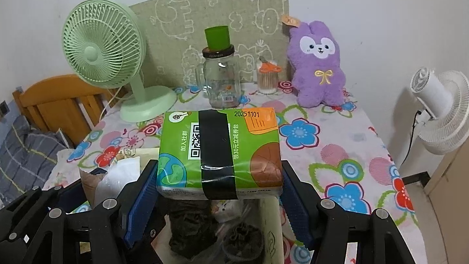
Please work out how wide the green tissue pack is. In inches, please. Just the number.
2.6

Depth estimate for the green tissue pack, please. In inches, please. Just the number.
4.2

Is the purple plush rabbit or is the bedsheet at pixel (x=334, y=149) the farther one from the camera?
purple plush rabbit

